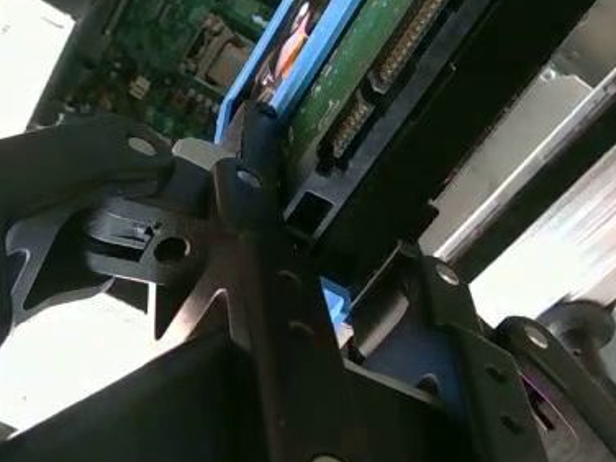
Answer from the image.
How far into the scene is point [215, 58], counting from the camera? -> 459 millimeters
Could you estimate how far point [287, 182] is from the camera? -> 134 millimeters
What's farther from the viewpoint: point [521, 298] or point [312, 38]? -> point [521, 298]
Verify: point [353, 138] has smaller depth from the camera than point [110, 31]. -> yes
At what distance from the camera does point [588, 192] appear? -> 552 millimeters
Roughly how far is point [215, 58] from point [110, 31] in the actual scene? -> 78 millimeters
